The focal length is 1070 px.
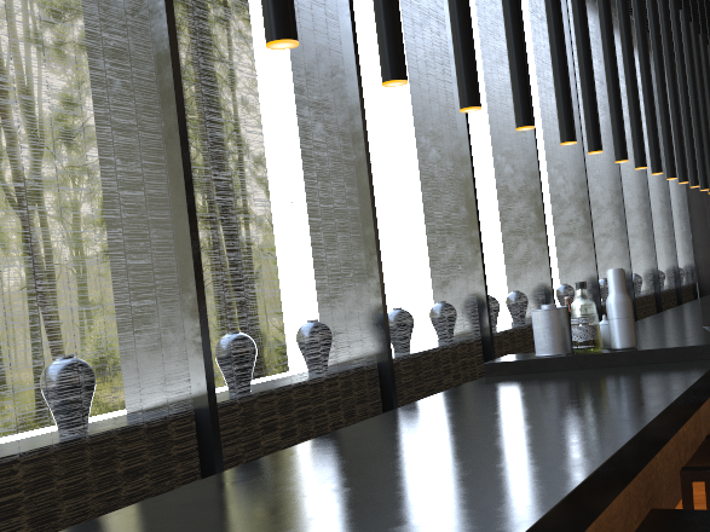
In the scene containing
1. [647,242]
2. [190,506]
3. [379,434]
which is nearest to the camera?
[190,506]

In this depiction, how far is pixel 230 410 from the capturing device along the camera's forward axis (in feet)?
12.8

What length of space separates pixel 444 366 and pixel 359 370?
107cm

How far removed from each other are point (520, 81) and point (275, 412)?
164cm

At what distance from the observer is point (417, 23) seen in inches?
237

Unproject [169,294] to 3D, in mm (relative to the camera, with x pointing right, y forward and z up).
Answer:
(-616, 3644, -96)

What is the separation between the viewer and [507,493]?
2035 mm

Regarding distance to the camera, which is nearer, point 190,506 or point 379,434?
point 190,506

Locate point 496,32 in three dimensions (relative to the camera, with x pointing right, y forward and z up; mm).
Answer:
(982, 7381, 1622)

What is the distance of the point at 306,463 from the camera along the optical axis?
2.74m

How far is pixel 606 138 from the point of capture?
10499 mm

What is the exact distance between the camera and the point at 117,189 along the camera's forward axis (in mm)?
3463

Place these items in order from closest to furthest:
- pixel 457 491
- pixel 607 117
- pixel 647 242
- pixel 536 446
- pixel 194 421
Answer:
pixel 457 491, pixel 536 446, pixel 194 421, pixel 607 117, pixel 647 242

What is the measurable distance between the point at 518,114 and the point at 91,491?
5.63 feet

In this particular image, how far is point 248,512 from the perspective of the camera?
7.16ft

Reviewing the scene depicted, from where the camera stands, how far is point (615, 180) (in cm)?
1047

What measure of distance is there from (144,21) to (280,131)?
0.87m

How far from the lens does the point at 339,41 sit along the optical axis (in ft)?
16.6

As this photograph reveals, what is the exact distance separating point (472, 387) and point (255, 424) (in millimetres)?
862

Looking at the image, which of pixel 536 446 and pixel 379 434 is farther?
pixel 379 434

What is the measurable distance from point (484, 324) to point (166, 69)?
319cm

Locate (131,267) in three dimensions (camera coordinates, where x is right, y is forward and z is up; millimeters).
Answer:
(-772, 3789, -7)

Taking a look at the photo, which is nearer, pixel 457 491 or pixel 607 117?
pixel 457 491
